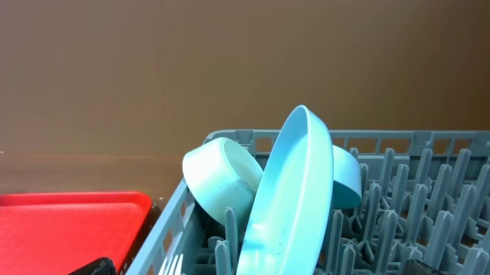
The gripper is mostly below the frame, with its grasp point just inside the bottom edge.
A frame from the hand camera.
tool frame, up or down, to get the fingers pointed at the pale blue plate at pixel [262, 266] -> down
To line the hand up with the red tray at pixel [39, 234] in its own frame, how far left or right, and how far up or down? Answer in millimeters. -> left 303 millimeters; down 185 millimeters
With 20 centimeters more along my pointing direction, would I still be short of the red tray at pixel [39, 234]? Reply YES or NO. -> YES
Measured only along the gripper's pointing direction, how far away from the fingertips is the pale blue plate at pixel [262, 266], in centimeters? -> about 15.2 centimeters
